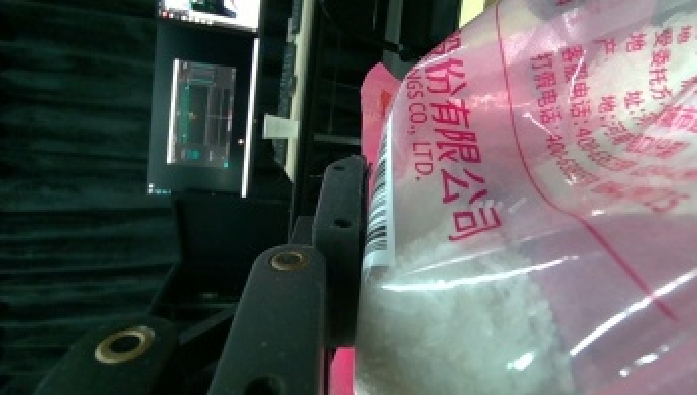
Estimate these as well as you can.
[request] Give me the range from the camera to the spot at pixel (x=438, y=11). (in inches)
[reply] That's 45.8 in.
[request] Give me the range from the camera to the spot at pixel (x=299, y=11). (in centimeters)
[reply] Estimated at 145.5 cm.
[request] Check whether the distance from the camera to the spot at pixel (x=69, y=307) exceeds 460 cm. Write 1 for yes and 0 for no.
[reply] 0
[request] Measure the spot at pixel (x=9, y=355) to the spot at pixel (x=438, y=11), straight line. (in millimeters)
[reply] It's about 2251 mm.
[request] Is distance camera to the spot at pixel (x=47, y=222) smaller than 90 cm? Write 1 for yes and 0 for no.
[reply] 0
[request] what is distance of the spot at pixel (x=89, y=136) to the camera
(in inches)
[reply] Roughly 75.8 in from the viewpoint.
